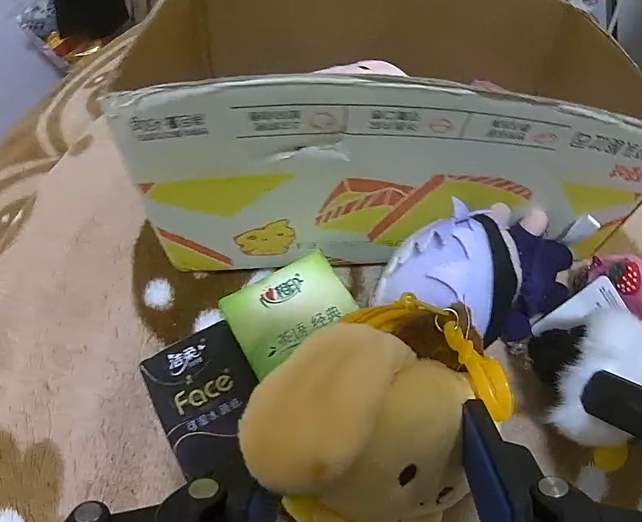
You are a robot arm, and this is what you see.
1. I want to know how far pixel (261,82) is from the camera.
110 mm
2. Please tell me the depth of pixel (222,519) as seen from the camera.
69 mm
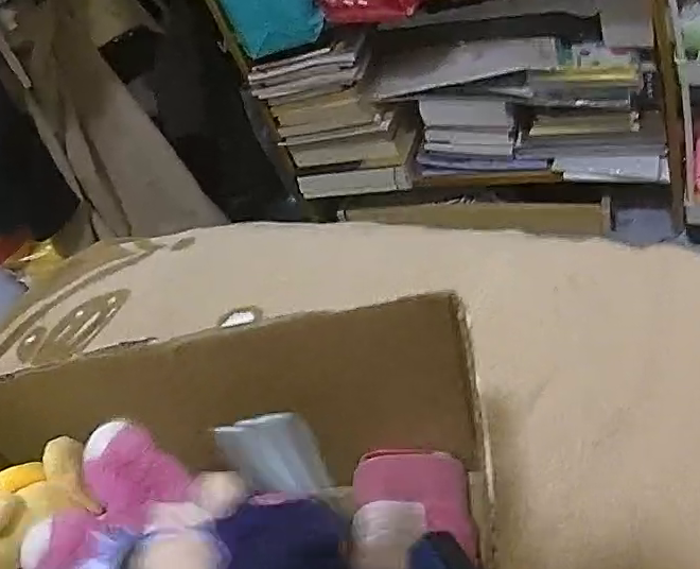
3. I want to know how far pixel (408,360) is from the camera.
238 mm
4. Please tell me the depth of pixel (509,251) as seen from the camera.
418 mm
